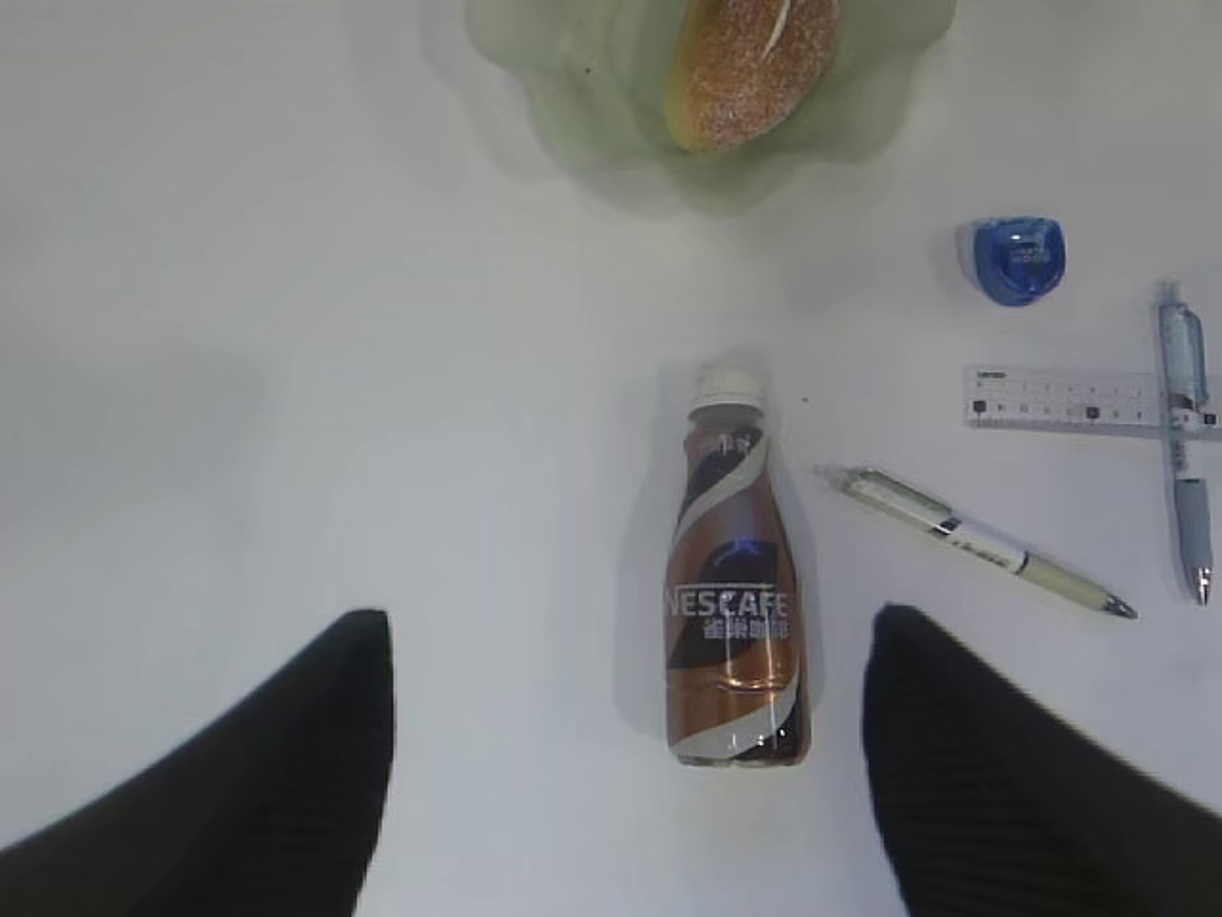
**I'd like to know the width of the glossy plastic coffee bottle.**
~5.4 centimeters

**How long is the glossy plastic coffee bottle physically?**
~14.6 centimeters

